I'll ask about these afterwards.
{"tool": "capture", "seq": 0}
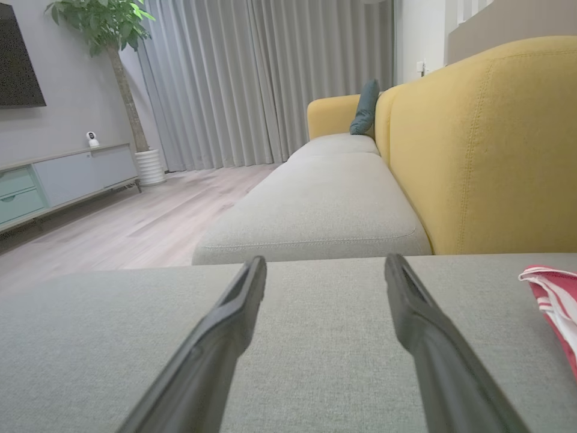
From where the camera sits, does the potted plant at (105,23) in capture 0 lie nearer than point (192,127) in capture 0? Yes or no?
yes

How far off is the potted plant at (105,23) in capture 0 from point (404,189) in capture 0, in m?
3.37 metres

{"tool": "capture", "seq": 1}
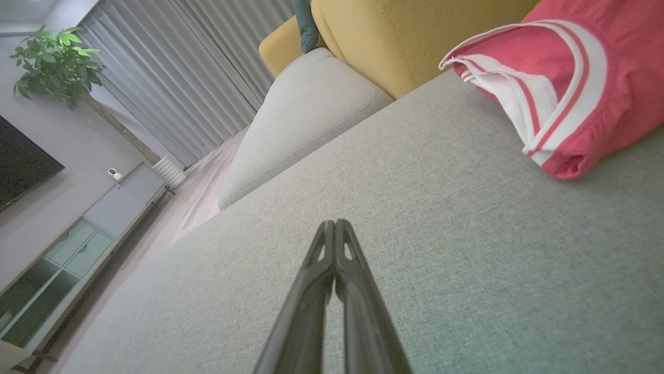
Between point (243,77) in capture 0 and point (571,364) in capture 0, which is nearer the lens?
point (571,364) in capture 0

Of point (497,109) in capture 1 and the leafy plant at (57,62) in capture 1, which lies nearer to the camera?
point (497,109) in capture 1

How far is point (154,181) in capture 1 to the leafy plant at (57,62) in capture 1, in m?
1.45 metres

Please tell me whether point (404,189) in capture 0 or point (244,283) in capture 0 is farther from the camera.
point (404,189) in capture 0

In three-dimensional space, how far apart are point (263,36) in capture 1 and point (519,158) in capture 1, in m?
3.84 metres

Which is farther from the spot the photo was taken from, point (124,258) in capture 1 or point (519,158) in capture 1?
point (124,258) in capture 1

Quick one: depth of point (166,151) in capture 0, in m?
4.35 metres

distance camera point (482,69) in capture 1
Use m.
0.22 metres

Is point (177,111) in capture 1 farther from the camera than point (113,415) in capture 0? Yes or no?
yes

